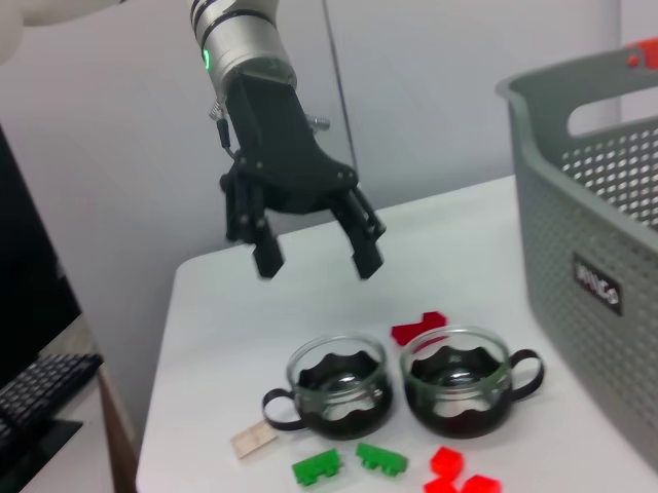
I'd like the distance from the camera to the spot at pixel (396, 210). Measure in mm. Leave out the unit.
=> 780
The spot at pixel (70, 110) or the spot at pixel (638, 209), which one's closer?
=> spot at pixel (638, 209)
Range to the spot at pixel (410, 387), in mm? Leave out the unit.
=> 417
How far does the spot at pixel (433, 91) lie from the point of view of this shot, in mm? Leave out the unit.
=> 790
